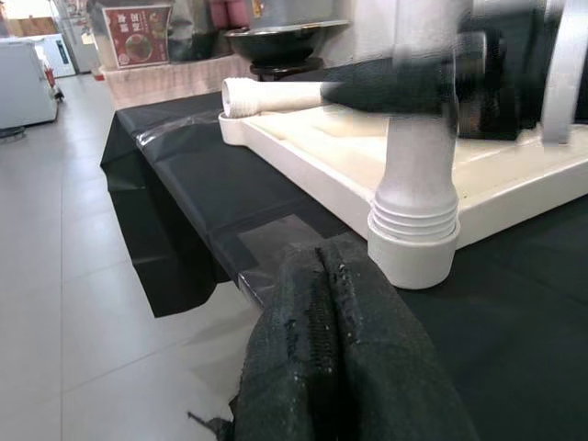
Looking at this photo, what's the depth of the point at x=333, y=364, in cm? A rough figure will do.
6 centimeters.
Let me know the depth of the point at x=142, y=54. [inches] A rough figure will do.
Close to 31 inches.
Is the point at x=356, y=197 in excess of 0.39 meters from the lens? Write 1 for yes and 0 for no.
0
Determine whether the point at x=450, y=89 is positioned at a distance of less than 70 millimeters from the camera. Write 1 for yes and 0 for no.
0
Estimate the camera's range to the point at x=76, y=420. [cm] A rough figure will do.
Looks like 82 centimeters.
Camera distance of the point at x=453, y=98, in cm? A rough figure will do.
Looks like 14 centimeters.
